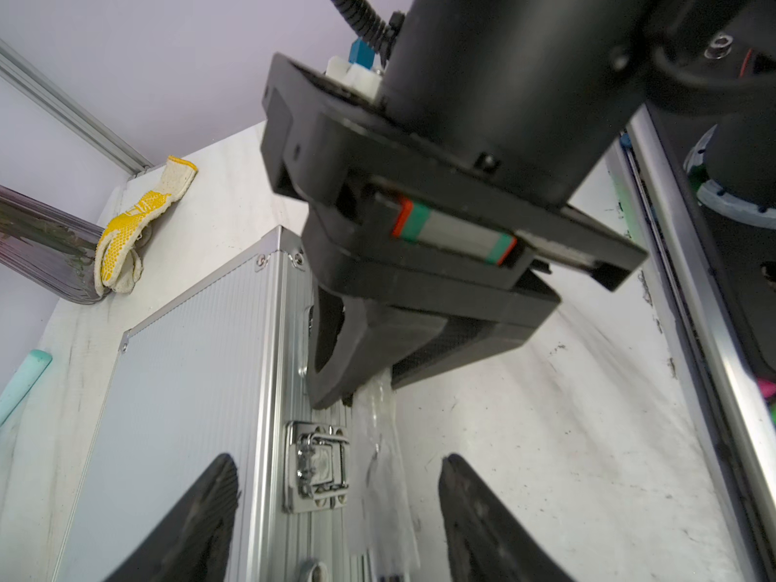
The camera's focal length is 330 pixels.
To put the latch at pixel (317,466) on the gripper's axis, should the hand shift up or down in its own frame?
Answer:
down
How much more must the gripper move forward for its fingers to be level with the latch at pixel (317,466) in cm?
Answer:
1.8
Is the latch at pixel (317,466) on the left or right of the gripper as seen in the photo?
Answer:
left
